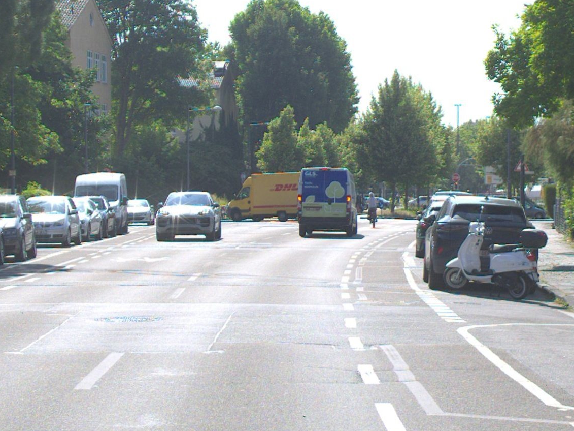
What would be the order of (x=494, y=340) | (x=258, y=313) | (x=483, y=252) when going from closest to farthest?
(x=494, y=340) → (x=258, y=313) → (x=483, y=252)

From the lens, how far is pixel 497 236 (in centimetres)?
2834

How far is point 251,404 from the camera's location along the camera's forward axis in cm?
1235

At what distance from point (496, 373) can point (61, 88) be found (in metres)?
63.8

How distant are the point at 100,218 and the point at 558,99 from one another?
23116 millimetres

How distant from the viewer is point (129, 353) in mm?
16088

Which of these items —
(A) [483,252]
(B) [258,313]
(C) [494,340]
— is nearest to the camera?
(C) [494,340]

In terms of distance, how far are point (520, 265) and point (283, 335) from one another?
9.99 m

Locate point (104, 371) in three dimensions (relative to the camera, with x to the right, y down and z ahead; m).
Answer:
(-1.52, 1.29, 14.51)

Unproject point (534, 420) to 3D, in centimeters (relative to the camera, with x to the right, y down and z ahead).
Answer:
(168, 138, 1179)

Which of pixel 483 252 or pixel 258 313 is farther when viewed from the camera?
pixel 483 252

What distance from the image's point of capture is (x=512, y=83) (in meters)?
41.1

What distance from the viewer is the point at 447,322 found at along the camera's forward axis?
823 inches

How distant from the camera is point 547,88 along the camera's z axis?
39930 millimetres

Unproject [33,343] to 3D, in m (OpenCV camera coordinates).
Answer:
(-2.50, 1.26, 17.19)

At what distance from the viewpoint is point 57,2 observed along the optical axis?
4149 cm

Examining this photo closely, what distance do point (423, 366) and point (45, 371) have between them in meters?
3.36

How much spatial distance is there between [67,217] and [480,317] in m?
32.1

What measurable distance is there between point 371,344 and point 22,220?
2494 centimetres

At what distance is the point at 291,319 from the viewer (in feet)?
69.1

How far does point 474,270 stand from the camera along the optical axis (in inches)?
1124

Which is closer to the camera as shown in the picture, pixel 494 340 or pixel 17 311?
pixel 494 340
